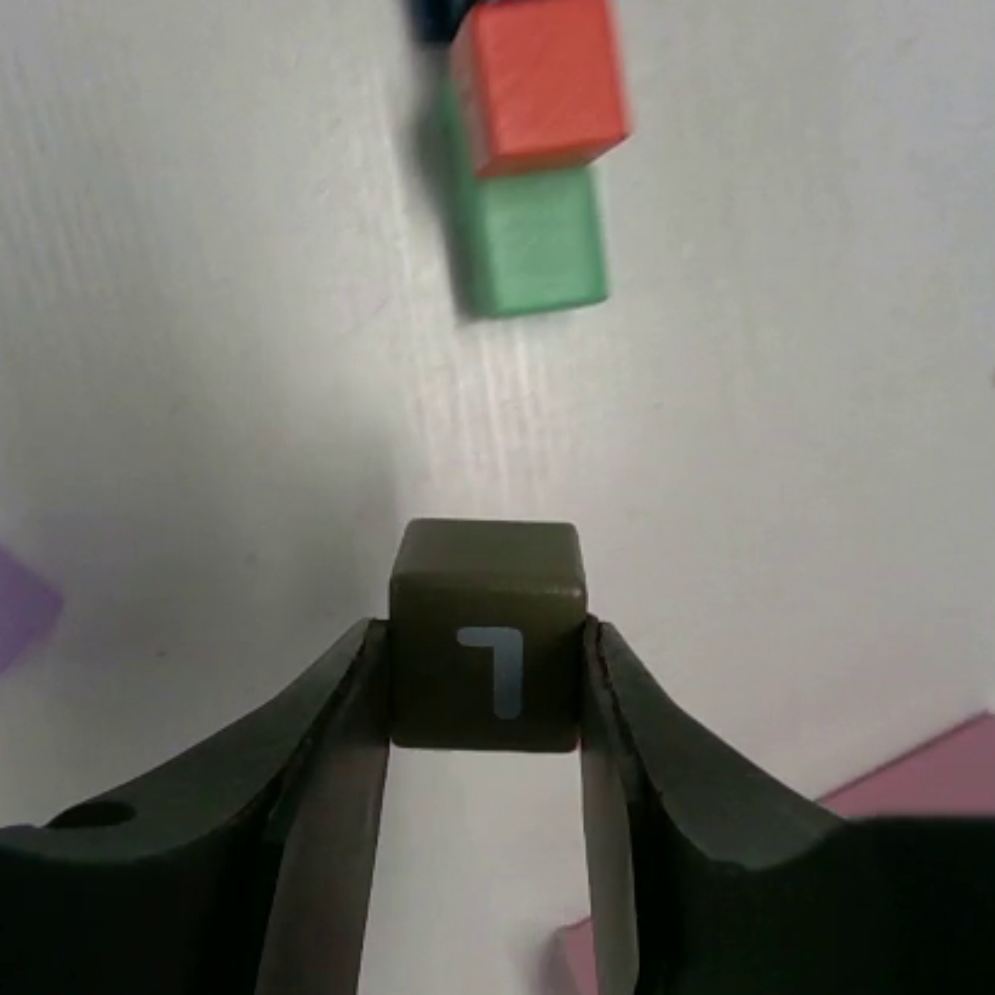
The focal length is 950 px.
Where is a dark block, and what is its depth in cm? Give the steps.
Location: (487, 596)
Edge pixels: (484, 750), (491, 522)
Size in the image = sqrt((491 - 484)^2 + (750 - 522)^2) = 228 px
Physical size: about 3.6 cm
Distance = focal length * physical size / size in the image = 950 * 3.6 / 228 = 15.0 cm
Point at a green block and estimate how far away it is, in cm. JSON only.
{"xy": [531, 228], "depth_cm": 22.2}
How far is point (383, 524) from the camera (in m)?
0.26
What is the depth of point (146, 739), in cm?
25.8
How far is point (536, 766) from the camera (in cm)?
28.4
